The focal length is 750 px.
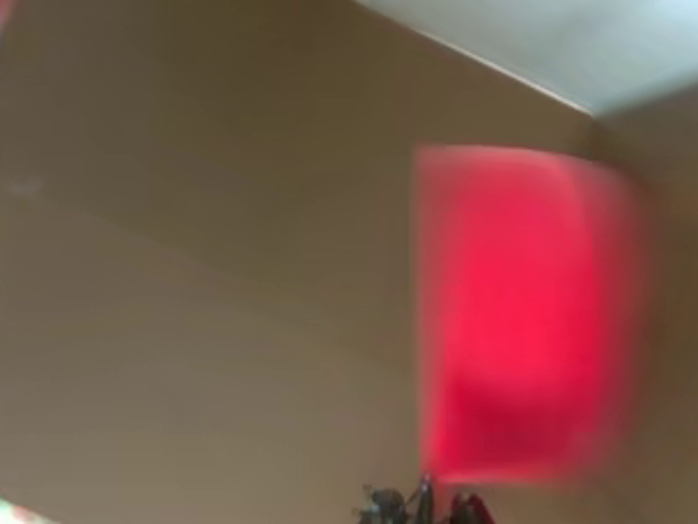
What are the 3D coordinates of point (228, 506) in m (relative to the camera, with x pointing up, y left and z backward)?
(-0.318, 0.153, -0.997)

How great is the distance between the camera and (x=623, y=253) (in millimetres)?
701

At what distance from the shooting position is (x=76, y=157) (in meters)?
0.953

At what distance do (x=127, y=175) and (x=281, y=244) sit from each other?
0.672 ft

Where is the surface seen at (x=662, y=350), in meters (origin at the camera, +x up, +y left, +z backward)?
(-0.069, -0.246, -0.561)

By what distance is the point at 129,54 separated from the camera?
95.0 cm

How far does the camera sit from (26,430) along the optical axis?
0.966 metres

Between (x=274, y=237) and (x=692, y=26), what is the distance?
0.558m

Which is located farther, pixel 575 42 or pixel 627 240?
pixel 575 42

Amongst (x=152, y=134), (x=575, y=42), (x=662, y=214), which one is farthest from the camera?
(x=152, y=134)

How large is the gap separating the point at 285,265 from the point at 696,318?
1.858ft

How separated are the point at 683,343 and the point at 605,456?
11.3 cm

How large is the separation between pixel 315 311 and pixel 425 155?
0.253 m

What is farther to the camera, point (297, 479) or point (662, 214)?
point (297, 479)

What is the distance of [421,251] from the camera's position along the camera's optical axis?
3.298 ft

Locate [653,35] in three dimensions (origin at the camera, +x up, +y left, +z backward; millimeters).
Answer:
(224, -301, -704)

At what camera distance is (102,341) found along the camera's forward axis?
968 millimetres

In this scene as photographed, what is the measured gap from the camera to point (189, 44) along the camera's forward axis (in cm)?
95.4

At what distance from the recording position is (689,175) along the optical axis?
0.637 m

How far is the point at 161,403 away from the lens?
979mm

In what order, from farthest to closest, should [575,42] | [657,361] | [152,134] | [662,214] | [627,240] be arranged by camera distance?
[152,134] > [575,42] > [627,240] > [662,214] > [657,361]

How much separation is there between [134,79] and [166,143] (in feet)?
0.284
